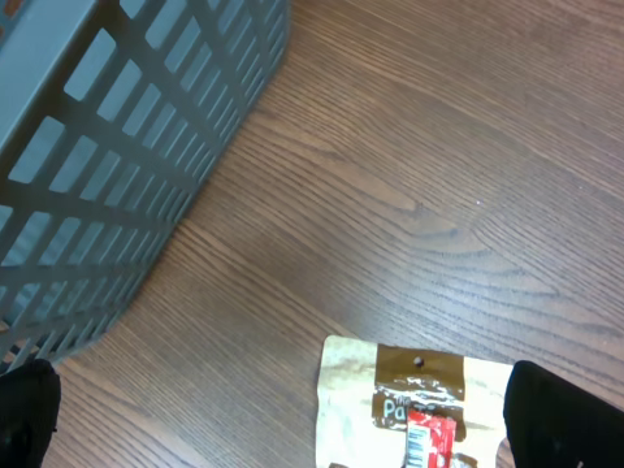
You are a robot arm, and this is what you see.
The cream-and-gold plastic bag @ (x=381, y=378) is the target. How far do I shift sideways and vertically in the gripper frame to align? Right: 8.4 centimeters, down: 17.9 centimeters.
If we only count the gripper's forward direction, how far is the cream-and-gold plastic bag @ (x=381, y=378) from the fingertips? About 18.2 centimeters.
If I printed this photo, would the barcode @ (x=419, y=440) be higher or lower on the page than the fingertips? Lower.
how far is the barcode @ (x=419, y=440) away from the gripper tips About 26.9 centimeters.
